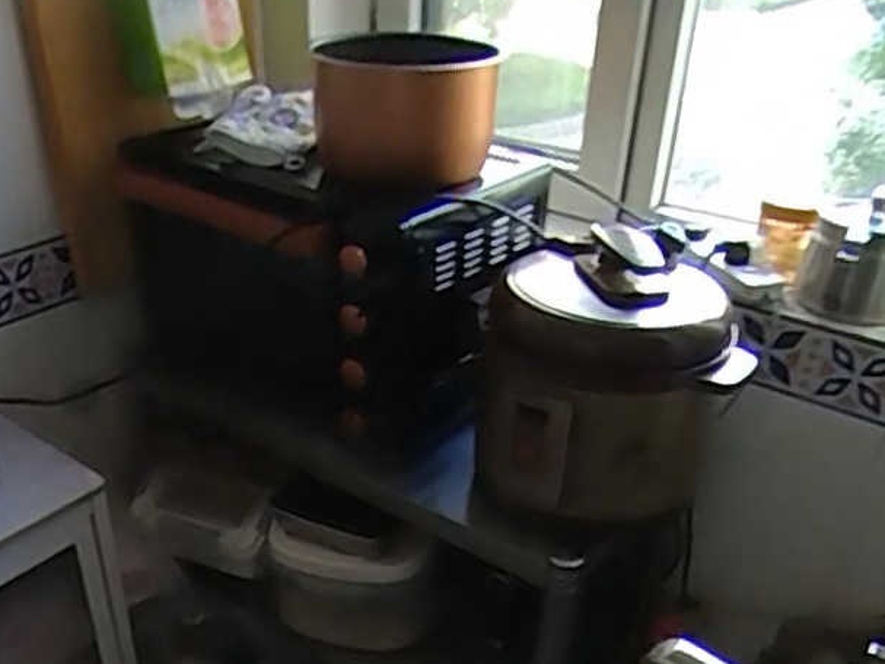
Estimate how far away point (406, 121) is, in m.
0.949
